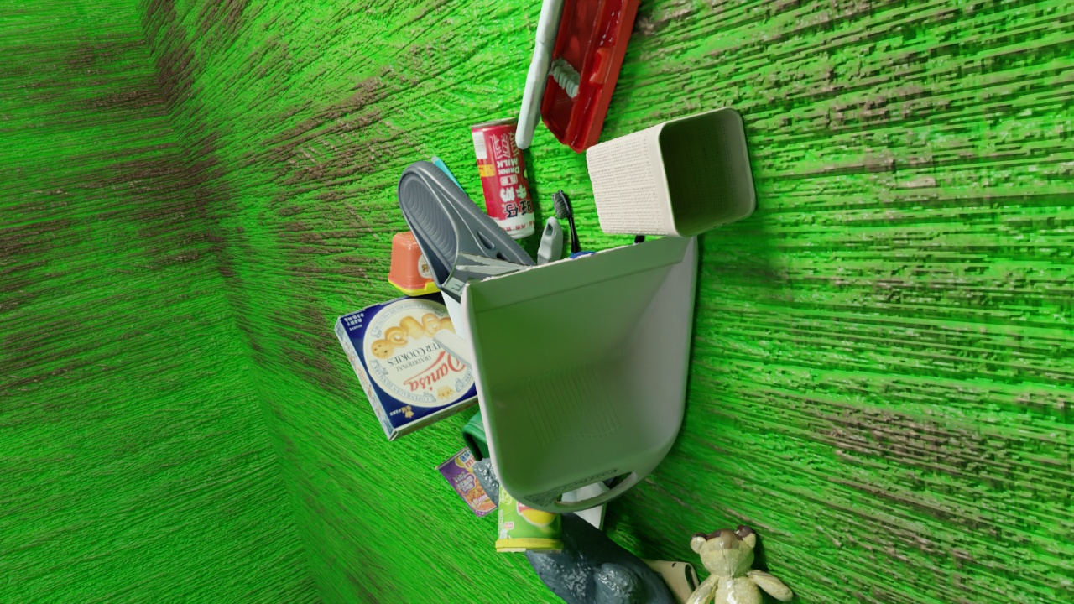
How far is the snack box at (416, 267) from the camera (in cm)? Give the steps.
Endpoints: (395, 233), (422, 295)
True size: about 9.5 cm
Apparent size = sqrt((422 - 395)^2 + (295 - 233)^2) = 68 px
Focal length: about 770 px
Distance = focal length * true size / apparent size = 770 * 9.5 / 68 = 107.6 cm
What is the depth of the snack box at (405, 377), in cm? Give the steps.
Endpoints: (381, 303), (434, 423)
True size: about 18.4 cm
Apparent size = sqrt((434 - 381)^2 + (423 - 303)^2) = 131 px
Distance = focal length * true size / apparent size = 770 * 18.4 / 131 = 108.2 cm
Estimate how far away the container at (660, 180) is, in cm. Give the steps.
Endpoints: (593, 199), (749, 162)
True size: about 13.4 cm
Apparent size = sqrt((749 - 593)^2 + (199 - 162)^2) = 160 px
Distance = focal length * true size / apparent size = 770 * 13.4 / 160 = 64.5 cm
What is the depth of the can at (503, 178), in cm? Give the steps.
Endpoints: (492, 121), (516, 238)
True size: about 13.8 cm
Apparent size = sqrt((516 - 492)^2 + (238 - 121)^2) = 119 px
Distance = focal length * true size / apparent size = 770 * 13.8 / 119 = 89.3 cm
